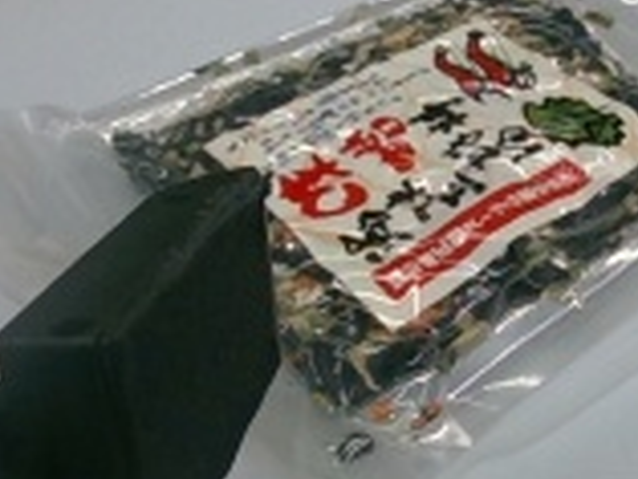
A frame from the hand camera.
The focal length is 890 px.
1. Answer this for the image: pixel <172, 34> closer to the camera than pixel <583, 245>?
a: Yes b: No
b
2. How far away does pixel <603, 34> sit from the point where this was shot?
a: 0.162 meters b: 0.080 meters c: 0.329 meters
c
3. Pixel <172, 34> to pixel <449, 233>, how far?
a: 0.109 meters b: 0.245 meters c: 0.164 meters
c
